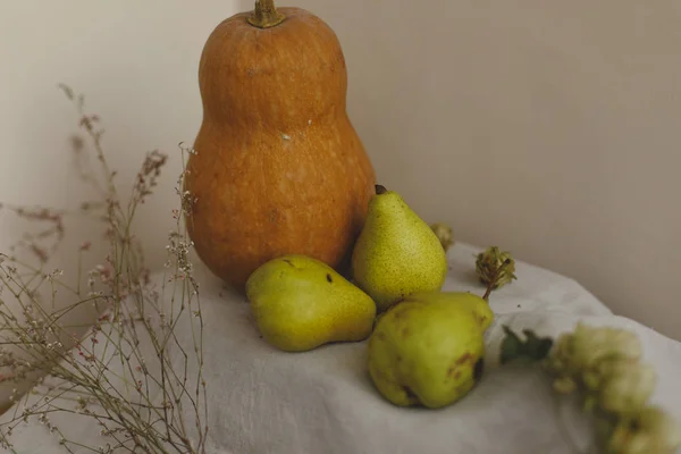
**Determine the distance from the green leaf at pixel [523, 347] to the green pear at pixel [307, 304]. I need it in inches. Just the number.**
6.7

**Along the camera's viewing axis, how much farther is the surface at [666, 317] than the green pear at pixel [307, 304] (inches)? Just the number.**
4.8

**depth from camera for the surface at [234, 362]
I need it in inches. Just the number.**
29.4

**Please compare the green leaf at pixel [523, 347] and the surface at [45, 90] and say which is nearer to the camera.**
green leaf at pixel [523, 347]

**For this image, is the surface at [99, 34] less than 20 inches away from the camera? Yes or no?**
No.

**Can you measure the surface at [234, 362] to the surface at [666, 317] (inches)? Just the number.**
14.9

**How far is the surface at [45, 90] away from the surface at [99, 34] (inches)? Just the number.**
3.0

